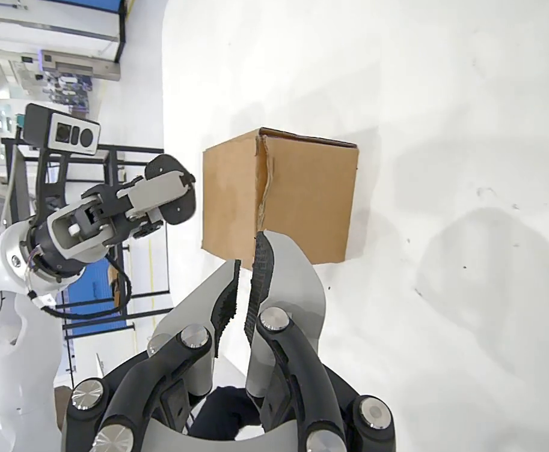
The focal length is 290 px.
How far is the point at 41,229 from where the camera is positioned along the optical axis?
0.764 feet

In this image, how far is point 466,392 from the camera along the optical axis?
0.158 m

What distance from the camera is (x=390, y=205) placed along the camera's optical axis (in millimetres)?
197

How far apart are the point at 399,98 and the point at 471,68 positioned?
40 millimetres

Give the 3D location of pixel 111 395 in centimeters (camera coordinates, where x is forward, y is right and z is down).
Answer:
(6.2, -4.1, 4.3)

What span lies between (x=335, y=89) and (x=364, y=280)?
0.478ft

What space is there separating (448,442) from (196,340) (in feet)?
0.585

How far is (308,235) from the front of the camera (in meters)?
0.199

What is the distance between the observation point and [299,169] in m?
0.187

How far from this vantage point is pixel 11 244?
231 millimetres

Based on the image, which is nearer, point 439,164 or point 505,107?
point 505,107

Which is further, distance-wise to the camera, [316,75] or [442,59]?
[316,75]

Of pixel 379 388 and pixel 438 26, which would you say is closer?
pixel 438 26

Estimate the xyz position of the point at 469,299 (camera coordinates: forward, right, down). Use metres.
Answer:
(0.160, 0.101, 0.040)

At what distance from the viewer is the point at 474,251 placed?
158 millimetres

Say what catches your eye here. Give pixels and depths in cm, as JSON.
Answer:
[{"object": "carton", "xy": [304, 200], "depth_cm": 19.3}]

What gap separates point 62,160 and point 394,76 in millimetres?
295

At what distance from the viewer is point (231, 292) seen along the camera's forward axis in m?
0.104
